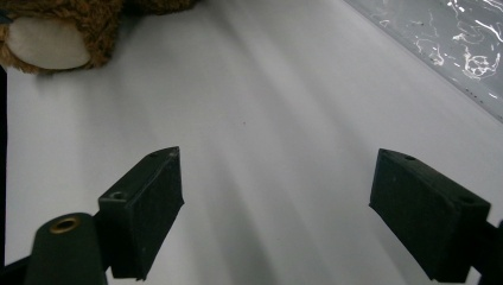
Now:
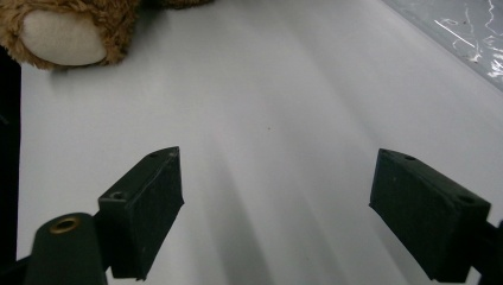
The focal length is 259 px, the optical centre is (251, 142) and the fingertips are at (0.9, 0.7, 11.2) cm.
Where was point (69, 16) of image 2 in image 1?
[53, 22]
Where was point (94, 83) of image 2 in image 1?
[79, 86]
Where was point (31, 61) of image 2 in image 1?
[17, 65]
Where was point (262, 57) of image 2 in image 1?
[241, 58]
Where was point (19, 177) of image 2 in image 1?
[7, 176]
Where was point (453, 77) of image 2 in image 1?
[417, 77]
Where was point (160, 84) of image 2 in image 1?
[147, 87]
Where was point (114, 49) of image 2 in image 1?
[98, 53]
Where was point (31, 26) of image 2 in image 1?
[17, 32]
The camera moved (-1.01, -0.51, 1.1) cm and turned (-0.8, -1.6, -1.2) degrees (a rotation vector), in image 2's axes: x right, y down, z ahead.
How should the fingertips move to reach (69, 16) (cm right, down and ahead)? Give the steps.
Same point in image 1: (53, 22)
Lens distortion: small
Without the rotation = (53, 22) rotated by (0.8, 1.6, 1.2) degrees = (66, 16)
Disparity in x = 66 - 69 = -3 px, too small to triangulate
Estimated depth ≈ 16.1 cm
Right of the camera = (x - centre x) · depth / focal length = (69 - 251) · 16.1 / 259 = -11.3 cm
Down from the camera = (y - centre y) · depth / focal length = (16 - 142) · 16.1 / 259 = -7.8 cm
Offset = (right, down, depth) - fingertips = (-11.3, -7.8, 16.1) - (0.9, 0.7, 11.2) = (-12.2, -8.5, 4.9) cm
If I closed now, would that point be between the fingertips? no
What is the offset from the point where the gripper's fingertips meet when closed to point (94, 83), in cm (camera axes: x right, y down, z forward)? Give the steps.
Same point in image 1: (79, 86)
Lens distortion: small
Without the rotation = (79, 86) rotated by (0.8, 1.6, 1.2) degrees = (90, 80)
Disparity in x = 90 - 94 = -4 px, too small to triangulate
Estimated depth ≈ 19.0 cm
Right of the camera = (x - centre x) · depth / focal length = (94 - 251) · 19.0 / 259 = -11.5 cm
Down from the camera = (y - centre y) · depth / focal length = (83 - 142) · 19.0 / 259 = -4.3 cm
Offset = (right, down, depth) - fingertips = (-11.5, -4.3, 19.0) - (0.9, 0.7, 11.2) = (-12.4, -5.0, 7.8) cm
If I closed now, would that point be between the fingertips? no
